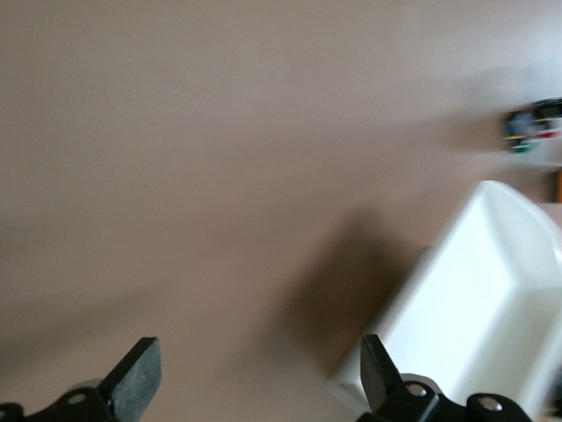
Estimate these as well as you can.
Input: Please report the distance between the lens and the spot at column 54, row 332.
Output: around 0.299m
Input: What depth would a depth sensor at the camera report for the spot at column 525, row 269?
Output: around 0.488m
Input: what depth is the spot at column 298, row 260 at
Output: around 0.432m
